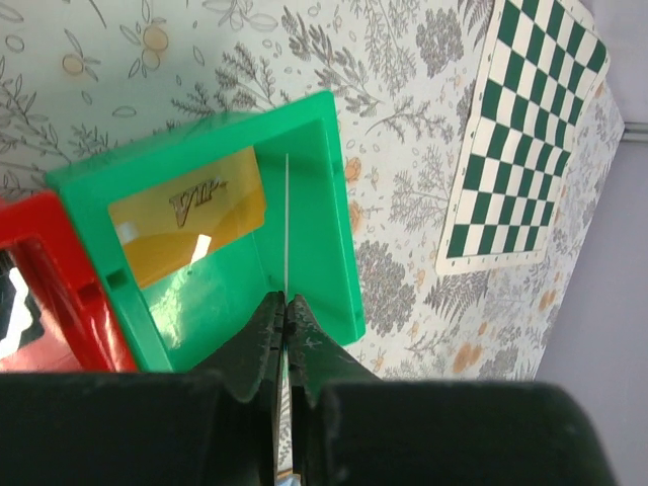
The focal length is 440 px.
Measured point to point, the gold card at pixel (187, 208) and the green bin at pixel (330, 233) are 72 millimetres apart.
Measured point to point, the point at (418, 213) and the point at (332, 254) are 207 millimetres apart.
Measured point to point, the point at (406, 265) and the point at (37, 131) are 325 millimetres apart.
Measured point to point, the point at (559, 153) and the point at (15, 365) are 676 millimetres apart.
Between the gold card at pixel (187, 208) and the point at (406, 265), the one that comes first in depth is the gold card at pixel (187, 208).
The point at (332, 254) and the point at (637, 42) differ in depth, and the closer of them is the point at (332, 254).
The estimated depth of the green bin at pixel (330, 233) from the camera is 223 millimetres.
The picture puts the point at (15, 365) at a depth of 179 millimetres.
